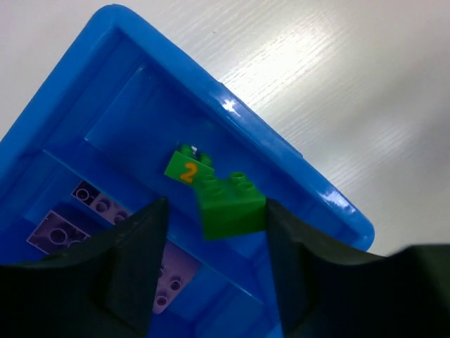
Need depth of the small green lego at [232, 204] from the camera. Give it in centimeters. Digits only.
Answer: 13.9
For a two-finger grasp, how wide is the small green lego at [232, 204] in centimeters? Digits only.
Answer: 3.4
